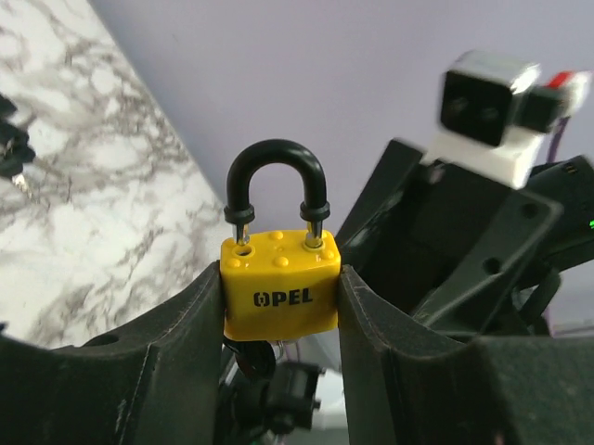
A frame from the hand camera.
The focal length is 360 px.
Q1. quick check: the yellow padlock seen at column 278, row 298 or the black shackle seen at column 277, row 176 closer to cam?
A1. I'd say the yellow padlock.

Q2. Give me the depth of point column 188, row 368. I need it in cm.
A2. Roughly 9.0 cm from the viewpoint.

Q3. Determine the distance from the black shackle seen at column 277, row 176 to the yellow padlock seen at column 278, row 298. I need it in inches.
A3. 22.4 in or so.

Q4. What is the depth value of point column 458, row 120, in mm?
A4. Somewhere near 201 mm.

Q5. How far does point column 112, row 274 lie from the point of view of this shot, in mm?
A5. 460 mm.

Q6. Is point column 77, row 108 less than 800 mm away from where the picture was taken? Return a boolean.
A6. True

